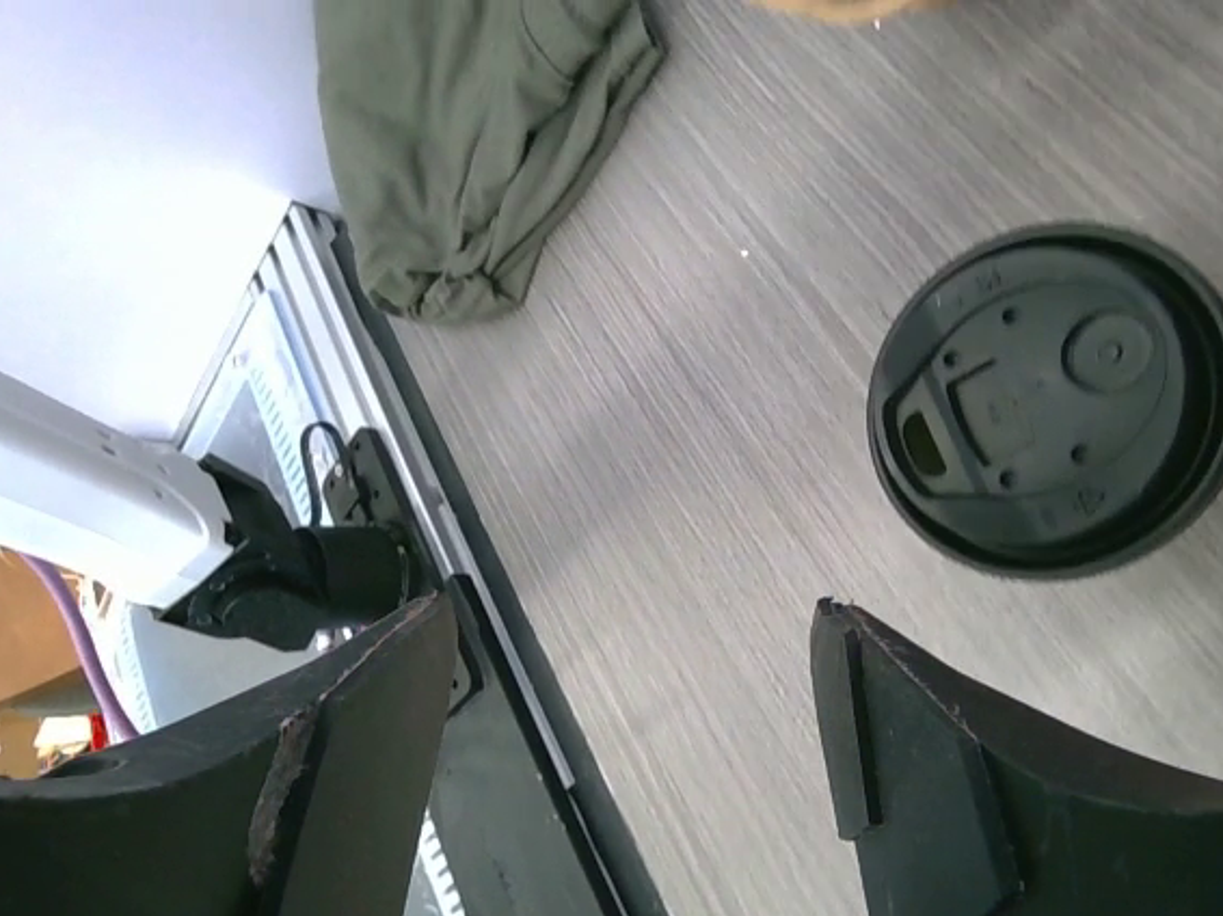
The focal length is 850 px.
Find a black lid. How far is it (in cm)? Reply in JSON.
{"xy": [1062, 398], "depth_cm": 19.5}
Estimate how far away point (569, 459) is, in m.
0.45
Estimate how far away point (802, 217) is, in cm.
35.7
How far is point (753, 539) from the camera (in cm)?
37.1
